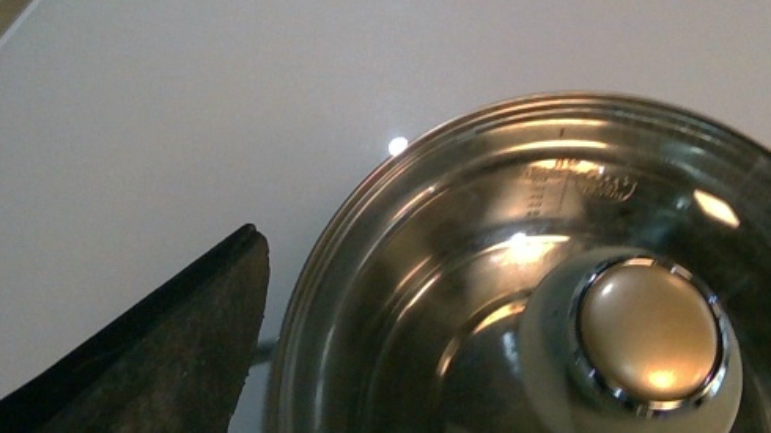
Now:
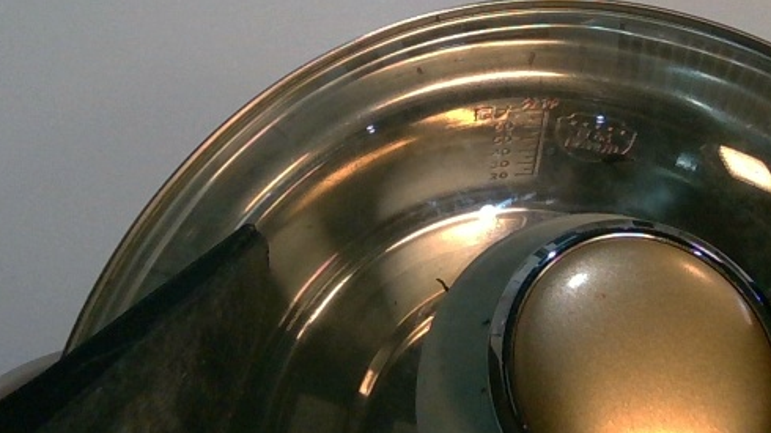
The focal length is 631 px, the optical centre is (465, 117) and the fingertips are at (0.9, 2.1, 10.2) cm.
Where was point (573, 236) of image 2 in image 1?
[605, 263]
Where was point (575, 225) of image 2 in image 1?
[605, 257]
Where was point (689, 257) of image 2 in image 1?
[670, 275]
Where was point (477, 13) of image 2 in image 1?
[524, 103]
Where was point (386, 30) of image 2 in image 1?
[463, 117]
